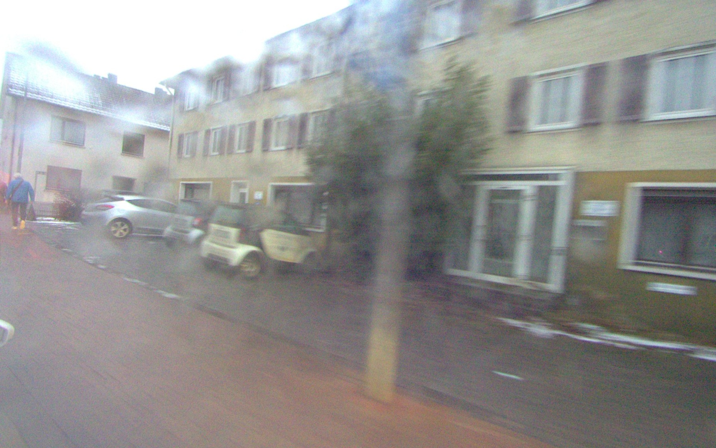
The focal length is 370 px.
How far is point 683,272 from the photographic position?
6581mm

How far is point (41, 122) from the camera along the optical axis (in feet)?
67.1

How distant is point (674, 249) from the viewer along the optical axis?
6.83 m

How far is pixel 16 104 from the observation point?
1975 centimetres

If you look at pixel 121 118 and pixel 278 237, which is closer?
pixel 278 237

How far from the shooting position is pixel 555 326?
6101 millimetres

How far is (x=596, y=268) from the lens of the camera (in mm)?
7406

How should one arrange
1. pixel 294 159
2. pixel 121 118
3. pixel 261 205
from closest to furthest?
1. pixel 294 159
2. pixel 261 205
3. pixel 121 118

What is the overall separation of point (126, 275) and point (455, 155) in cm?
659

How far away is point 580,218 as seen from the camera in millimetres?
7603

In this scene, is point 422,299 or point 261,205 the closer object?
point 422,299

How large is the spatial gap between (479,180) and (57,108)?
24012 millimetres

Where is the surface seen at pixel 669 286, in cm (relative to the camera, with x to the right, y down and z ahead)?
(562, 92, 667)

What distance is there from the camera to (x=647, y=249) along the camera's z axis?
279 inches

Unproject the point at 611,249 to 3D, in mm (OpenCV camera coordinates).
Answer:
(4962, 304, 7249)

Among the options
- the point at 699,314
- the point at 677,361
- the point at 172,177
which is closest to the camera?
the point at 677,361

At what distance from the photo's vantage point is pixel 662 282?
6.76 metres

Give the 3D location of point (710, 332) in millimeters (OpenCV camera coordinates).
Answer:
(5997, 1607, 6281)

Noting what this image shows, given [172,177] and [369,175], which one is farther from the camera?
[172,177]

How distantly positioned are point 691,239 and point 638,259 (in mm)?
849

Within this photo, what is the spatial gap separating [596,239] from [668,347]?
7.76 ft

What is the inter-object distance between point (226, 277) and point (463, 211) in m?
5.35

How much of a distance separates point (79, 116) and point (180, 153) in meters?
7.80
